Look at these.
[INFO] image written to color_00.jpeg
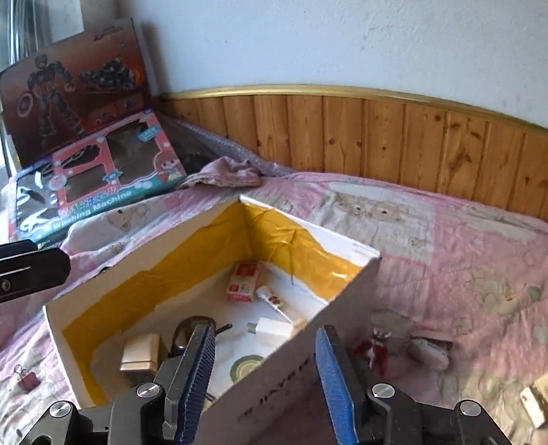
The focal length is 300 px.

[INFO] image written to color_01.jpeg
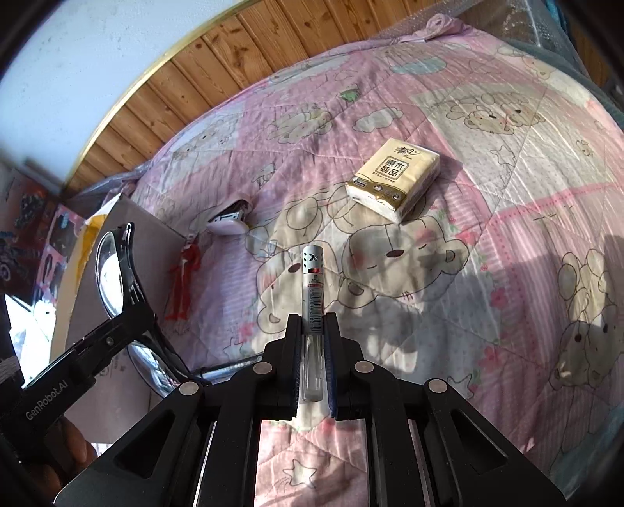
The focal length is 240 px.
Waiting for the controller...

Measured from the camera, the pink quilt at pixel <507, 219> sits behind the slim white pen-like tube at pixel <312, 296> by 3 cm.
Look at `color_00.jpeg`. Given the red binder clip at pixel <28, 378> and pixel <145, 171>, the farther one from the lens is pixel <145, 171>.
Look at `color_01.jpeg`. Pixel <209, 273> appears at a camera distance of 26 cm.
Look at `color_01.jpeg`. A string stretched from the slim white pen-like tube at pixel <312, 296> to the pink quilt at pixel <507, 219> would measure 17 cm.
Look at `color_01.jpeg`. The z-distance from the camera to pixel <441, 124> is 21 cm.
